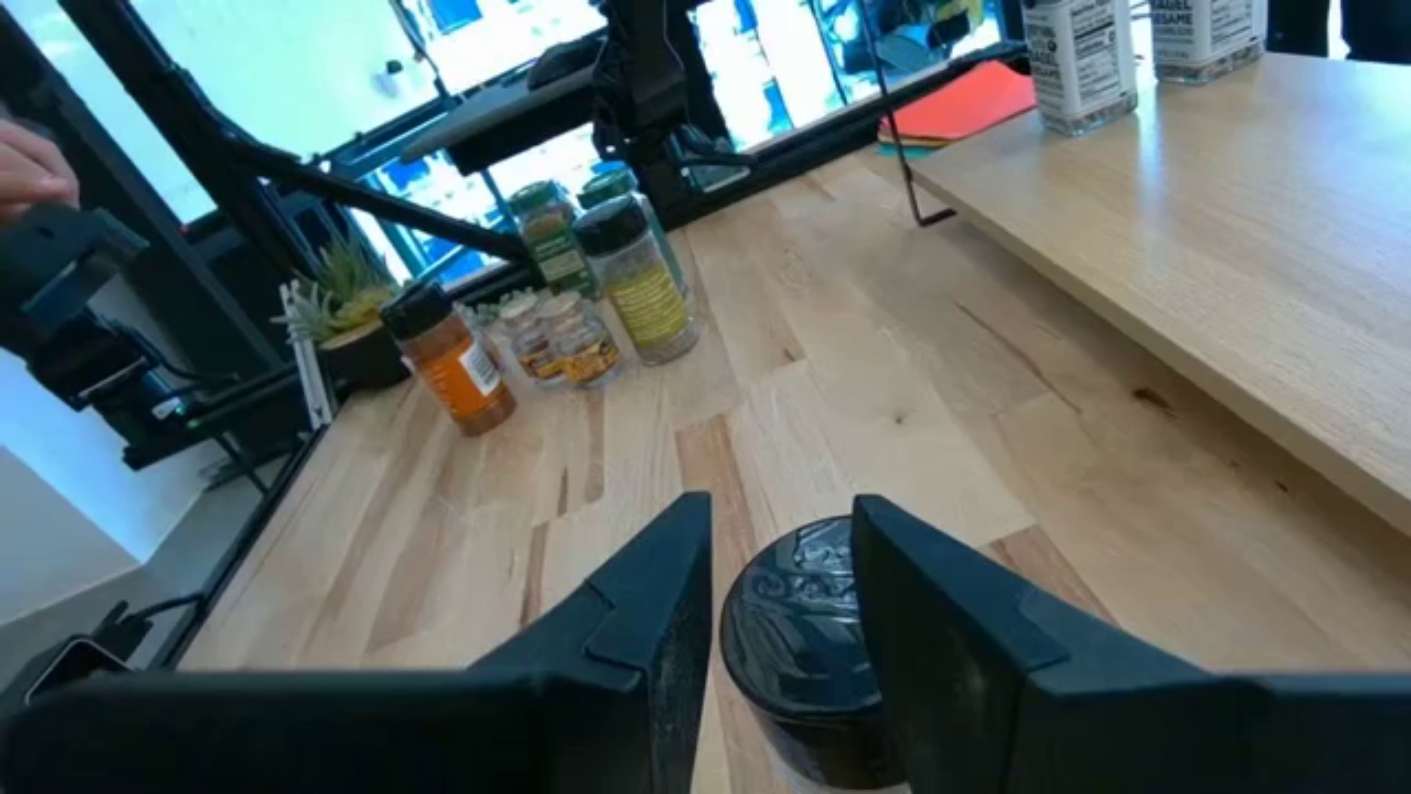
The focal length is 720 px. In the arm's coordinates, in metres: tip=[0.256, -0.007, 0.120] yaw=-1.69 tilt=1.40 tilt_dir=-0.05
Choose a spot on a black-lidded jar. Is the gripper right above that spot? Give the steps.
Black-lidded jar: pixel (805, 640)
Spot straight below the gripper: (830, 623)
Error right in the picture ~ -0.005 m
Error up in the picture ~ -0.003 m
Picture right, in the arm's axes = (cos(yaw), sin(yaw)) = (cos(-1.69), sin(-1.69)) = (-0.119, -0.993)
Picture up, in the arm's axes = (-sin(yaw), cos(yaw)) = (0.993, -0.119)
Move = error right * picture right + error up * picture up = -0.005 * (-0.119, -0.993) + (-0.003) * (0.993, -0.119) = (-0.002, 0.005) m
Target = tip + move = (0.256, -0.007) + (-0.002, 0.005) = (0.254, -0.002) m
Length of the move = sqrt((-0.002)**2 + 0.005**2) = 0.005 m
Lined up (within 0.02 m)? 0.005 < 0.02, so yes
